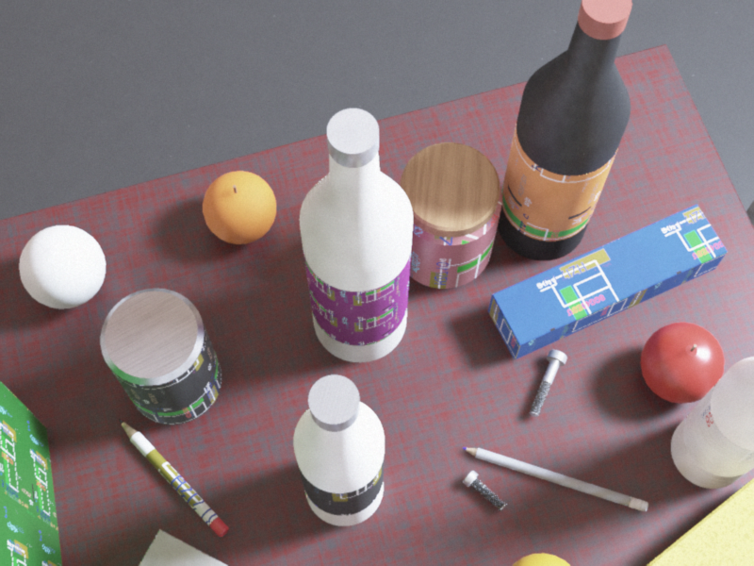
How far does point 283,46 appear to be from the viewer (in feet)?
6.918

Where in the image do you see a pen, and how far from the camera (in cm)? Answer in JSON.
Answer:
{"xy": [175, 480], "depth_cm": 87.2}

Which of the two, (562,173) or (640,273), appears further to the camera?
(640,273)

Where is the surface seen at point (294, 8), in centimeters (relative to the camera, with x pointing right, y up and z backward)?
(-15.5, 51.4, -214.1)

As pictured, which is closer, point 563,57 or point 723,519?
point 563,57

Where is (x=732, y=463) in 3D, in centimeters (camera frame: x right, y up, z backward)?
(25.3, -12.8, -80.9)

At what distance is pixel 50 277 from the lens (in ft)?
2.898

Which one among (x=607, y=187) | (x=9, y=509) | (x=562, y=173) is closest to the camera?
(x=9, y=509)

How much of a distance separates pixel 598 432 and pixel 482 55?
131.9 centimetres

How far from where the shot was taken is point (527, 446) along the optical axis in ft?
2.928

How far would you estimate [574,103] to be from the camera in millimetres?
757

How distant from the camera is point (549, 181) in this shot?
32.63 inches

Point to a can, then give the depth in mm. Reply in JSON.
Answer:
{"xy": [162, 356], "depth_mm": 805}

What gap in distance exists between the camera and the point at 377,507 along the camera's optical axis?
0.874 m

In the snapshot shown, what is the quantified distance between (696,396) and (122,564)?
453mm

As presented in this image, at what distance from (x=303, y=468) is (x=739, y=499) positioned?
32.9 centimetres

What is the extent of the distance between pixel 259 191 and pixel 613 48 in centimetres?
32.8

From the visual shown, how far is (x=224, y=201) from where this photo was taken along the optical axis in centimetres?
91.5

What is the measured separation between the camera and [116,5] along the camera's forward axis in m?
2.145
